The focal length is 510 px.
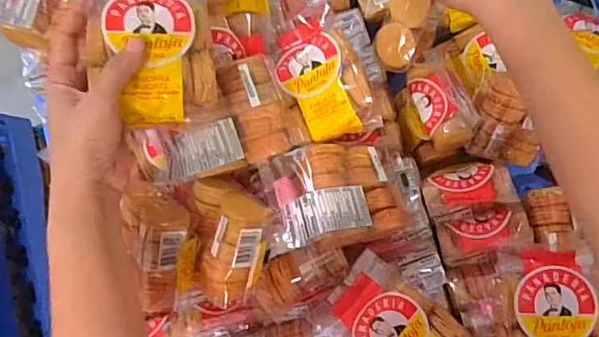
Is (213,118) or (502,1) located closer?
(502,1)

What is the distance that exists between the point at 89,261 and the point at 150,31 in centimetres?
16.7

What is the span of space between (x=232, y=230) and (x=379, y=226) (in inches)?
4.89

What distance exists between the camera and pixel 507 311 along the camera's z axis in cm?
40.9

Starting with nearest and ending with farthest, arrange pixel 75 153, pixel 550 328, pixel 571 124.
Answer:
pixel 571 124 < pixel 75 153 < pixel 550 328

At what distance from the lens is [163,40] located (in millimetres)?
385

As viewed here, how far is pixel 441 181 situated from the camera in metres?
0.488

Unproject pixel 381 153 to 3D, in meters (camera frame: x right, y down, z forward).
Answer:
(0.078, -0.015, 0.476)

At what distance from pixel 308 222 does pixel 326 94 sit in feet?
0.380

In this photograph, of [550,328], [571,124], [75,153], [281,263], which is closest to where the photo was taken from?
[571,124]

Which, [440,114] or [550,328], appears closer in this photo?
[550,328]

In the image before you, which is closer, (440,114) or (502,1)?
(502,1)

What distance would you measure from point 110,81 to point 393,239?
27.7 centimetres

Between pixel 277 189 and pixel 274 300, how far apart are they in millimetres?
101

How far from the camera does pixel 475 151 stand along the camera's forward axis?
51.4cm

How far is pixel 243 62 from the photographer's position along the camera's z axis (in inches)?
16.95

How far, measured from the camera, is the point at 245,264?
1.409ft

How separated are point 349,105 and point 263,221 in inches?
4.93

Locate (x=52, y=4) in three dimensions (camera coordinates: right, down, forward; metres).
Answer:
(-0.223, -0.149, 0.475)

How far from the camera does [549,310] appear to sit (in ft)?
1.311

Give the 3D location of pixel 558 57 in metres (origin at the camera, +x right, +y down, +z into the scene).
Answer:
(0.168, -0.072, 0.317)

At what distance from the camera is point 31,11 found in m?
0.465

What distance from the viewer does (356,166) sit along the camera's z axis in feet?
1.500
